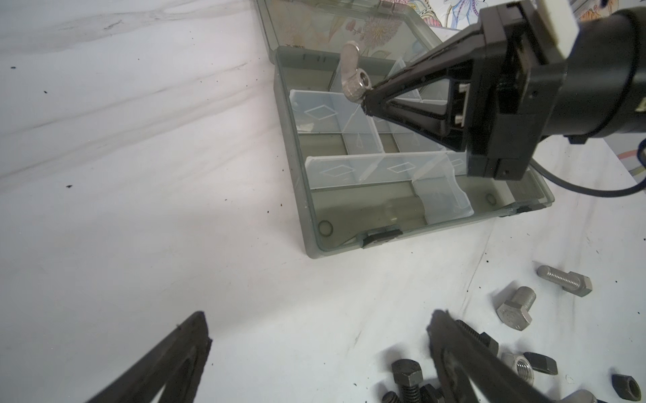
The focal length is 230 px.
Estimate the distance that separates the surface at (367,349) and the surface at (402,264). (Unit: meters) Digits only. 0.081
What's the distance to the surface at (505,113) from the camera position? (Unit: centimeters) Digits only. 11.7
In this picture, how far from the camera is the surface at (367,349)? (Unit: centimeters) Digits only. 19.0
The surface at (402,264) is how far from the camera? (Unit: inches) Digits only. 9.0
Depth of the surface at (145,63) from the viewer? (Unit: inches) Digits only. 9.1
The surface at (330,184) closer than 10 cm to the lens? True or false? false
